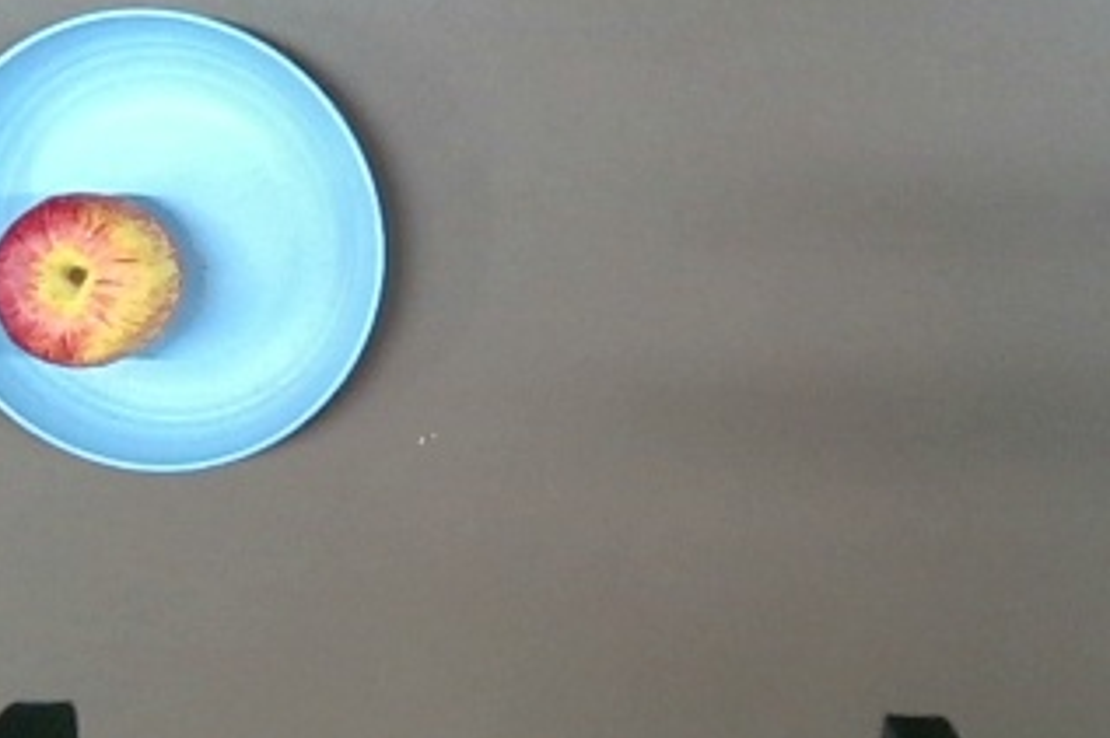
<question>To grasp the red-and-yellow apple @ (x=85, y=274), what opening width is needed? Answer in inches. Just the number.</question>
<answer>2.9</answer>
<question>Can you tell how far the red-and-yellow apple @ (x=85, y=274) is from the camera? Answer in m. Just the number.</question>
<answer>0.541</answer>
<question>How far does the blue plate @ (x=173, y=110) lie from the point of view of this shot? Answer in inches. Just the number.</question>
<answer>22.9</answer>
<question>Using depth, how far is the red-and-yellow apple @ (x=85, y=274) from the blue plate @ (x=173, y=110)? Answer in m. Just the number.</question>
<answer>0.085</answer>
